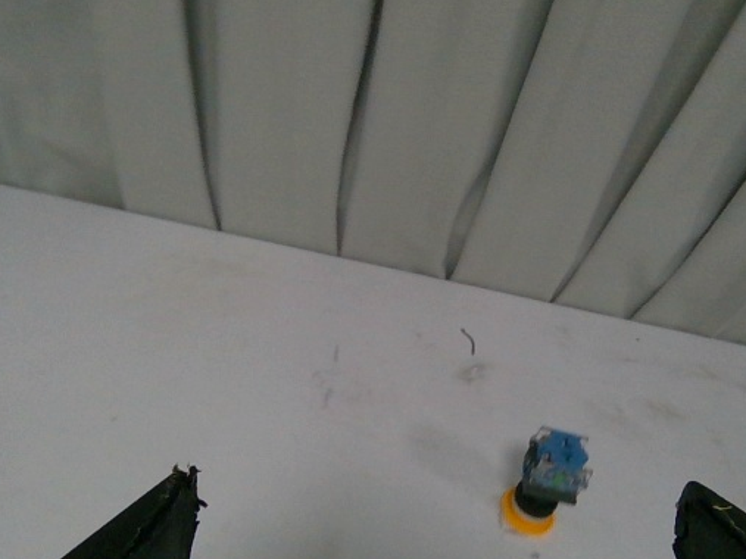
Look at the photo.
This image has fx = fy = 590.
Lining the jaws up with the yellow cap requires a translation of 9 centimetres to the right and 23 centimetres down.
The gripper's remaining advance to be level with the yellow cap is 21 centimetres.
